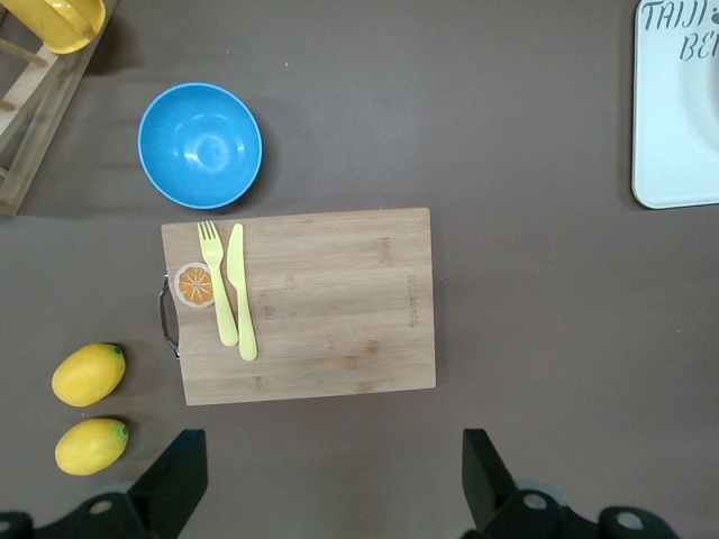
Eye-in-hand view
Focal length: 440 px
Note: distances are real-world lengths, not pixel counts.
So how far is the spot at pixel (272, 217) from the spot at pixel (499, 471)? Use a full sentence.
The real-world distance between the spot at pixel (272, 217) and the spot at pixel (499, 471) is approximately 0.453 m.

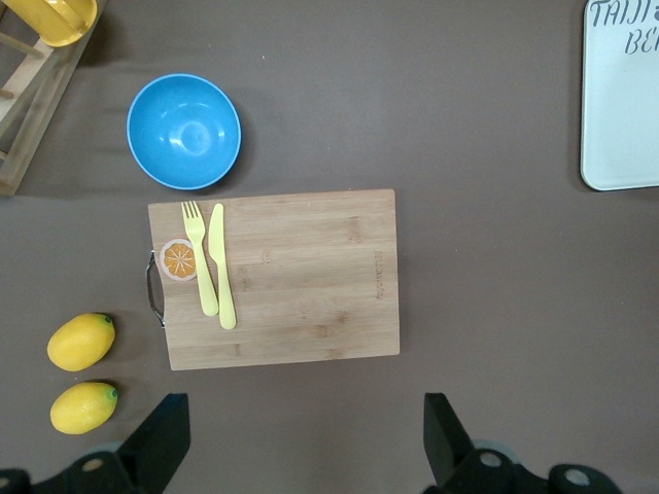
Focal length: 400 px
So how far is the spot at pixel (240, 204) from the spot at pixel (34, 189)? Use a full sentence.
The real-world distance between the spot at pixel (240, 204) and the spot at pixel (34, 189) is approximately 0.278 m.

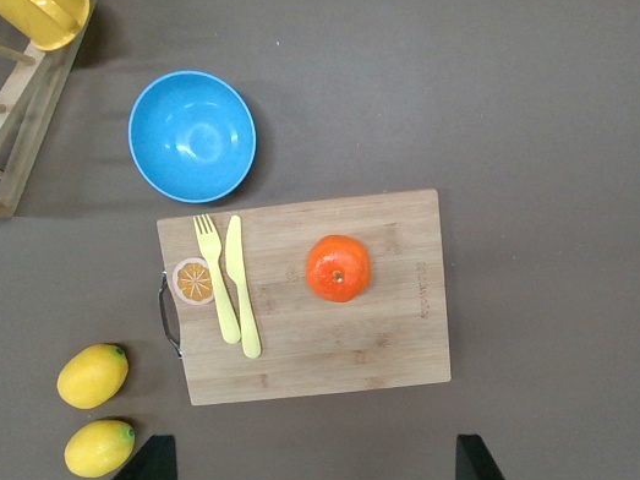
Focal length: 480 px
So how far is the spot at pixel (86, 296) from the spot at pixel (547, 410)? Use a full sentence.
The real-world distance between the spot at pixel (86, 296) and the spot at pixel (547, 410) is approximately 0.600 m.

